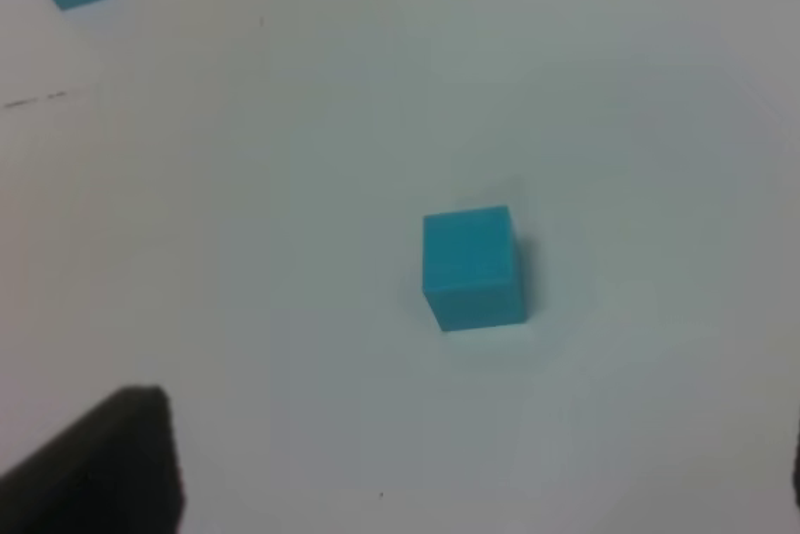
### the cyan block @ [471, 259] how wide
Close to 4.2cm.

### depth of the cyan block @ [471, 259]
Depth: 37.4cm.

